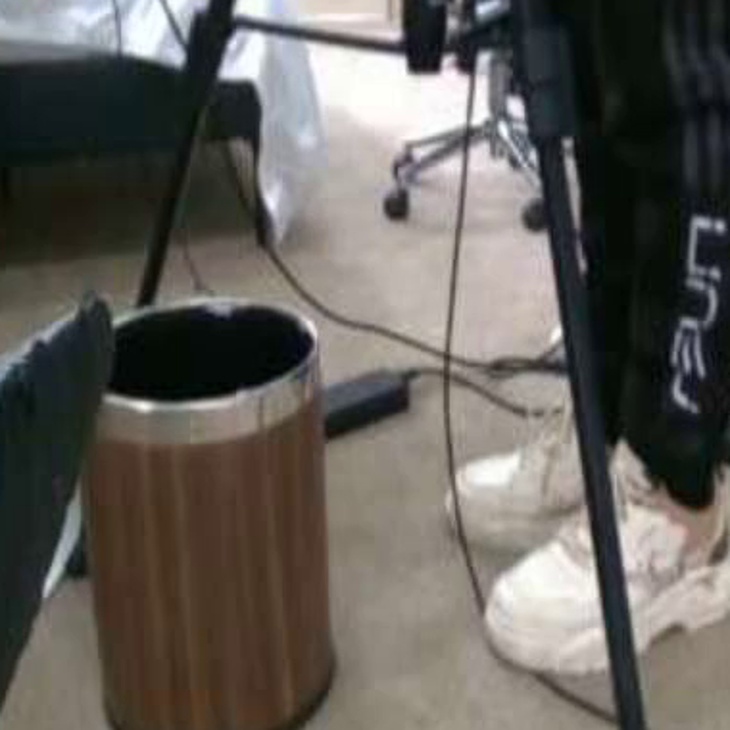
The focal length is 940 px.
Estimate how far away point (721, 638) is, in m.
0.907
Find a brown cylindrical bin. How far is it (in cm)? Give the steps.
Pixel: (206, 463)
Edges: (86, 536), (326, 526)
Apparent span = √((326 - 86)² + (536 - 526)²) = 240 px
Real span ≈ 20.1 cm
Depth = focal length · real span / apparent span = 940 · 20.1 / 240 = 78.7 cm
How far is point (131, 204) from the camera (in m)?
2.300
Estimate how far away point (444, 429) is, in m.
1.285
